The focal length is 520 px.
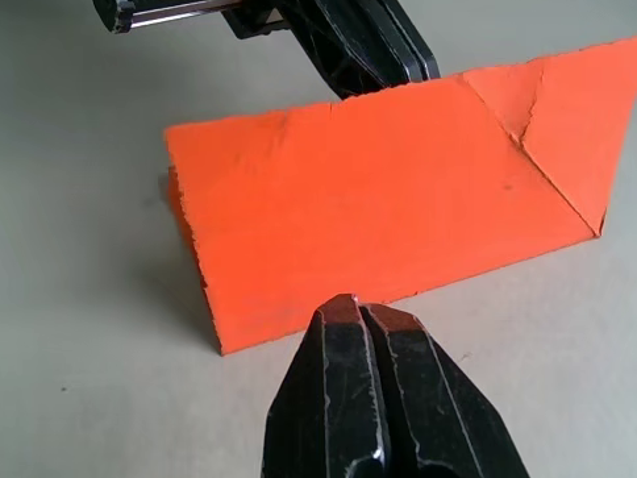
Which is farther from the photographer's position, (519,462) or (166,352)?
(166,352)

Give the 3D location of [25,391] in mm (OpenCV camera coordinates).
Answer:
(-84, 44, 147)

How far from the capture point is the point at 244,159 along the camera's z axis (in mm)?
120

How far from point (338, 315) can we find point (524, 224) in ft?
0.367

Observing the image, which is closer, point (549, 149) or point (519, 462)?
point (519, 462)

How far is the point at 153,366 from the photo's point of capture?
0.503ft

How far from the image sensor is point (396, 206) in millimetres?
146

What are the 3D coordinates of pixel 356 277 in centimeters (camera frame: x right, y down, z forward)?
(1.1, 1.2, 15.7)

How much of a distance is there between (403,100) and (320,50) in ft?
0.130

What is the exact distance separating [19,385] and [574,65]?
182 mm

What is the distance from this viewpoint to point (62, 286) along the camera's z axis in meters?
0.164

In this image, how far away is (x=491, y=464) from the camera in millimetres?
59

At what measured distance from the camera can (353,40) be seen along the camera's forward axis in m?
0.146

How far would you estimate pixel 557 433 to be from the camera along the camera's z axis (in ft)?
0.491

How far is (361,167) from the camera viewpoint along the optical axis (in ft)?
0.438

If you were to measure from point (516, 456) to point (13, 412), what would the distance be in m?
0.139

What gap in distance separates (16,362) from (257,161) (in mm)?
97

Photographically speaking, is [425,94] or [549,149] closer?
[425,94]

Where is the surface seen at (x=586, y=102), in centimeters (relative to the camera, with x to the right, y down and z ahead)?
(8.0, -4.1, 15.3)

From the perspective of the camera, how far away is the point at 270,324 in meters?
0.156

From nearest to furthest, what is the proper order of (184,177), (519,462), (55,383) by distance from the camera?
(519,462) → (184,177) → (55,383)

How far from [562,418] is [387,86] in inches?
4.38

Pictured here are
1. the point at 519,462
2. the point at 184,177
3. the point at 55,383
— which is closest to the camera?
the point at 519,462
